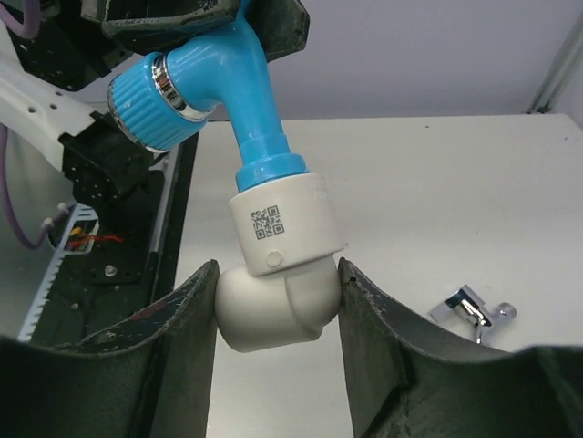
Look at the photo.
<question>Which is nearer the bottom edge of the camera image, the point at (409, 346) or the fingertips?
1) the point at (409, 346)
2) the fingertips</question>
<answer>1) the point at (409, 346)</answer>
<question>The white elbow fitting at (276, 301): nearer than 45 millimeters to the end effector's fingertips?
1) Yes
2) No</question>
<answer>1) Yes</answer>
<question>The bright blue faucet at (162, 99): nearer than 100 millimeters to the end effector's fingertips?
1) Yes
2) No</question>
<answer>1) Yes</answer>
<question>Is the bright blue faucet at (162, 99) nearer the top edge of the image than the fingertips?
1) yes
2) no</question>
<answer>1) yes</answer>
